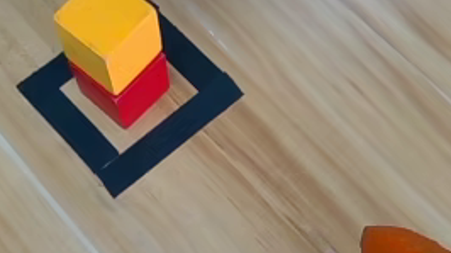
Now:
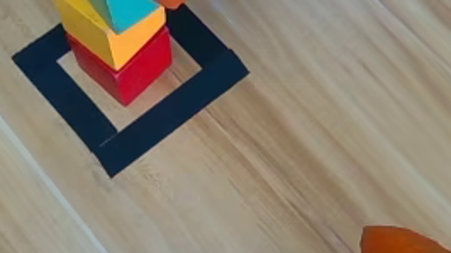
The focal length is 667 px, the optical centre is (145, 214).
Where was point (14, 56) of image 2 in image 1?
[18, 85]
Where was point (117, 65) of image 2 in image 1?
[116, 90]
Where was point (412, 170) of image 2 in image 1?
[403, 183]
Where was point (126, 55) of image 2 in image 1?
[125, 80]
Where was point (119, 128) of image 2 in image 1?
[120, 150]
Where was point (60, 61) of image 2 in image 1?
[62, 89]
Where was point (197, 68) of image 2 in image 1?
[194, 91]
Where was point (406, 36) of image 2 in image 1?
[392, 55]
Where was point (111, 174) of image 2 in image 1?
[113, 194]
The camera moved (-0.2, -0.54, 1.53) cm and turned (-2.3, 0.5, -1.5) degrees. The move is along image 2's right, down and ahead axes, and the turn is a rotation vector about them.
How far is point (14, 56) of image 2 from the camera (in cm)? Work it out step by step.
In image 1: (18, 85)
Lens distortion: small
With the camera's turn undone = (18, 85) rotated by (2.3, -0.5, 1.5) degrees = (15, 53)
Disparity in y = 53 - 56 = -3 px, too small to triangulate
Depth by eye: about 40.6 cm
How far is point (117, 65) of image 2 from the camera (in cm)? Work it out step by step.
In image 1: (116, 90)
Lens distortion: small
With the camera's turn undone = (116, 90) rotated by (2.3, -0.5, 1.5) degrees = (114, 61)
Disparity in y = 61 - 65 = -4 px, too small to triangulate
Depth by eye: about 34.6 cm
